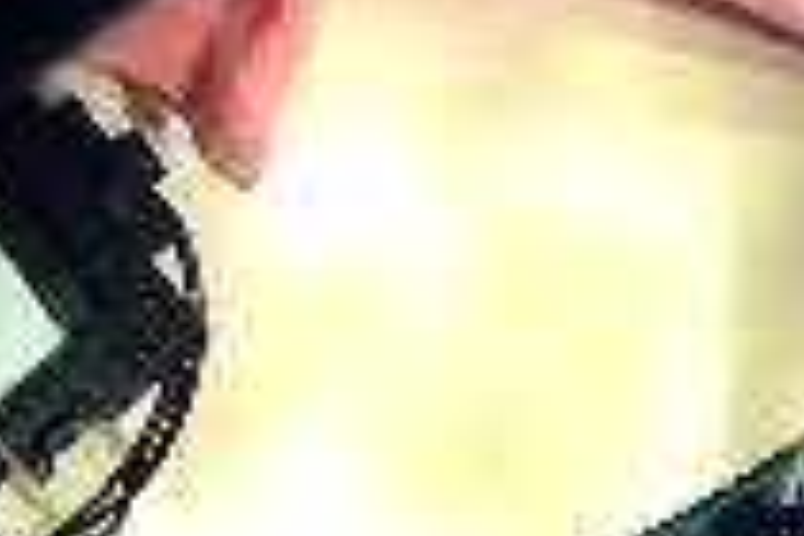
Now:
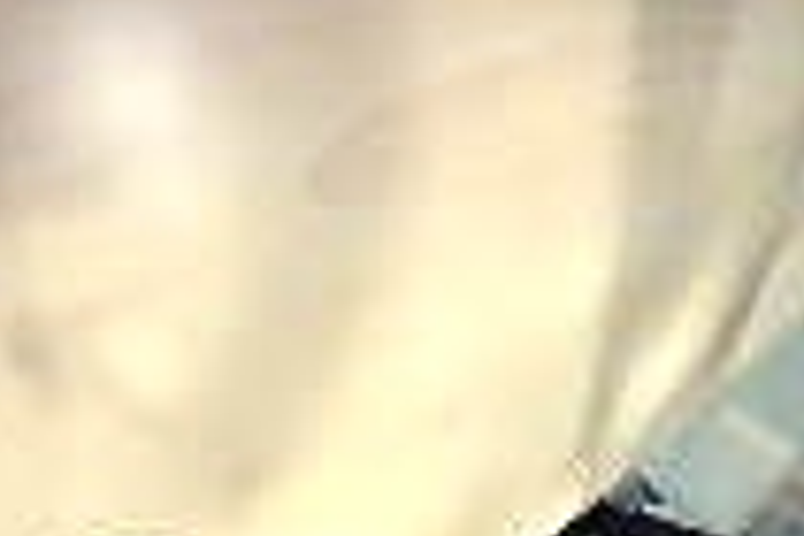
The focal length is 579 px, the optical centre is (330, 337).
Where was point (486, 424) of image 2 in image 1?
[617, 193]
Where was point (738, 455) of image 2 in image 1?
out of view
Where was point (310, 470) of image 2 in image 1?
[358, 154]
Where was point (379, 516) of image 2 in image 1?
[476, 300]
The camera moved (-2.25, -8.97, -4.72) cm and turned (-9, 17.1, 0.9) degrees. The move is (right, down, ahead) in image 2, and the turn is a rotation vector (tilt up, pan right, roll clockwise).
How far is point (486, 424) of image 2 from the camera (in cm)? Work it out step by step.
Same point in image 1: (617, 193)
Lens distortion: too large to triangulate
Depth by eye ≈ 19.2 cm
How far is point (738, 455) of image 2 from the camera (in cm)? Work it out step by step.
Same point in image 1: out of view, so can't triangulate
Depth by eye ≈ 36.4 cm
